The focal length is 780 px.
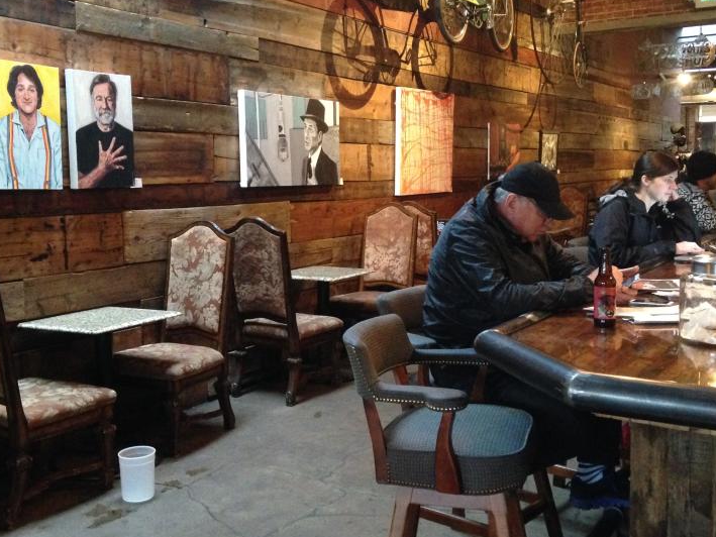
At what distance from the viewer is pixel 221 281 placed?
419cm

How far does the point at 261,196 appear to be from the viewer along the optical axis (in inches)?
200

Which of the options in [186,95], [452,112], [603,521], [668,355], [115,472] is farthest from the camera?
[452,112]

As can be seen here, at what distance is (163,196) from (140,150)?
302mm

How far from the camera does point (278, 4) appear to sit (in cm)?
512

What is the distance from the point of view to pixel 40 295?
146 inches

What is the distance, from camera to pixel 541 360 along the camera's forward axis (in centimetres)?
198

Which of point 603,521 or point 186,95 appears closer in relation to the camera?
point 603,521

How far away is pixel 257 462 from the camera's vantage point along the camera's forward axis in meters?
3.74

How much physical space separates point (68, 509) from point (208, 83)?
2534 mm

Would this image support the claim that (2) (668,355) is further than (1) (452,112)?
No

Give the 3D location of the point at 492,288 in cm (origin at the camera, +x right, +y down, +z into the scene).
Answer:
(47, 7, 274)

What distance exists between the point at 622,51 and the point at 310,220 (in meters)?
7.68

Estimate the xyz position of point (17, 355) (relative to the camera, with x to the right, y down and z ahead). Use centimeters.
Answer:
(-160, 41, 361)

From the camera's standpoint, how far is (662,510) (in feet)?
6.10

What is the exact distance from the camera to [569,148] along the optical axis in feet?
31.9

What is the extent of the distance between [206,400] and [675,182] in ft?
9.85

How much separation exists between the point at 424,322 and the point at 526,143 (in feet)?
20.1

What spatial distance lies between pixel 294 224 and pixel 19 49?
2.28 m

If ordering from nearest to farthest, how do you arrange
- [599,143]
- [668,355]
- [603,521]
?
[668,355] < [603,521] < [599,143]

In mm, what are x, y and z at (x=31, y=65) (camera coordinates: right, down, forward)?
(-1522, -949, 3562)

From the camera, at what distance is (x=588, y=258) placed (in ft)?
15.4

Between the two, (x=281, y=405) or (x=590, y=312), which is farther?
(x=281, y=405)
